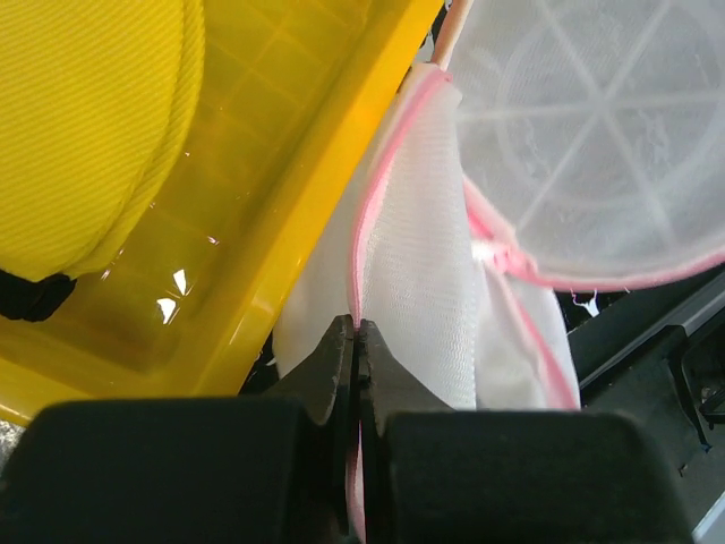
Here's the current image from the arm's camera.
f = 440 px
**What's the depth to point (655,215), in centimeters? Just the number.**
17.7

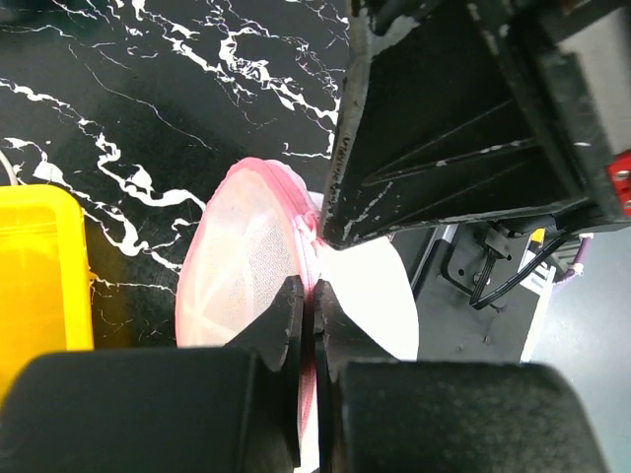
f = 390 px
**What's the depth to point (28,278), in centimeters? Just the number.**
25.5

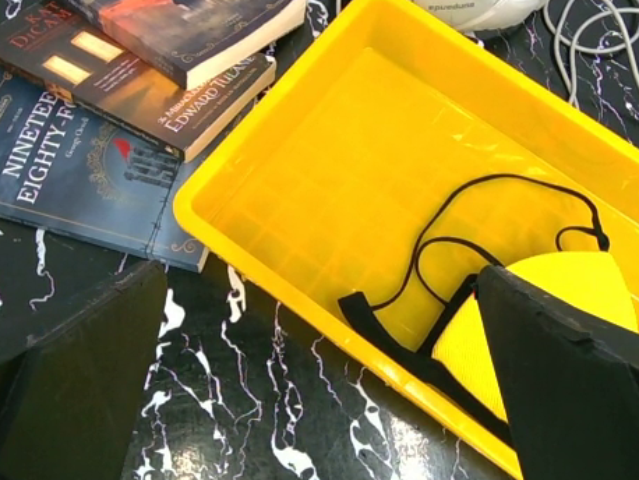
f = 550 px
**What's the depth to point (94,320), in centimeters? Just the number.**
10.7

